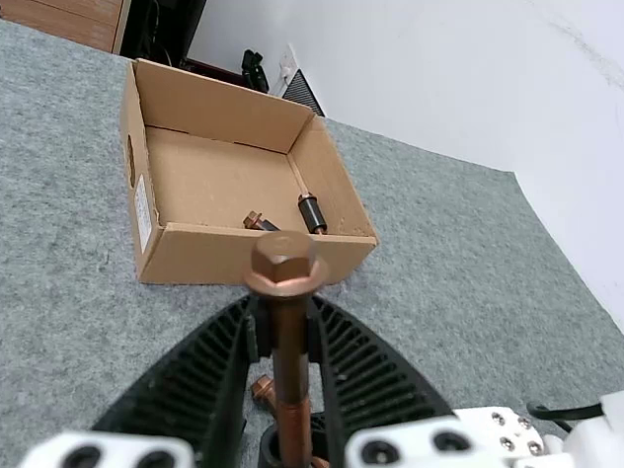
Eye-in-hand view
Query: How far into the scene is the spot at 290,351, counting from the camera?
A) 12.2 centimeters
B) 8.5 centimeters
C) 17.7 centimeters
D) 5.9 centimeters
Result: A) 12.2 centimeters
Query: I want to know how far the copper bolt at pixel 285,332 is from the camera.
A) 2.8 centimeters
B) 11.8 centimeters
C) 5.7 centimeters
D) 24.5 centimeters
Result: B) 11.8 centimeters
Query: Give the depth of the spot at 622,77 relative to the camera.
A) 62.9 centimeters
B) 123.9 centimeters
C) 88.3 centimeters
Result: A) 62.9 centimeters
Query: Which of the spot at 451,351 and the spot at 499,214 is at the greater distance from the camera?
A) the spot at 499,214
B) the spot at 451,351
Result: A) the spot at 499,214
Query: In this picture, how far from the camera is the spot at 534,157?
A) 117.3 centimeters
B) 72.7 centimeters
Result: B) 72.7 centimeters
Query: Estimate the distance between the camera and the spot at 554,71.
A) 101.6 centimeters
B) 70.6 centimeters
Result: B) 70.6 centimeters
